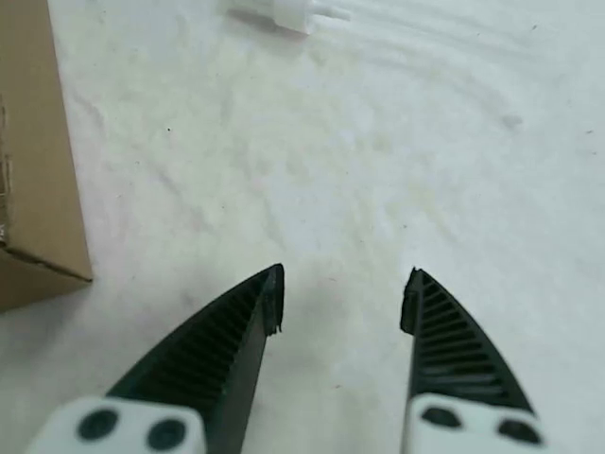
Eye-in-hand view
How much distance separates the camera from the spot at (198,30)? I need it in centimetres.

25.1 centimetres

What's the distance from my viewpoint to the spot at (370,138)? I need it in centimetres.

22.8 centimetres

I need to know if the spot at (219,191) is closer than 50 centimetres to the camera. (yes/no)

yes

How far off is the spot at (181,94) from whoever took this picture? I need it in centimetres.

23.7 centimetres

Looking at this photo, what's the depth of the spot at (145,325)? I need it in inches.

7.5 inches

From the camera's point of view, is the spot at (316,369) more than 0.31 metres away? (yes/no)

no

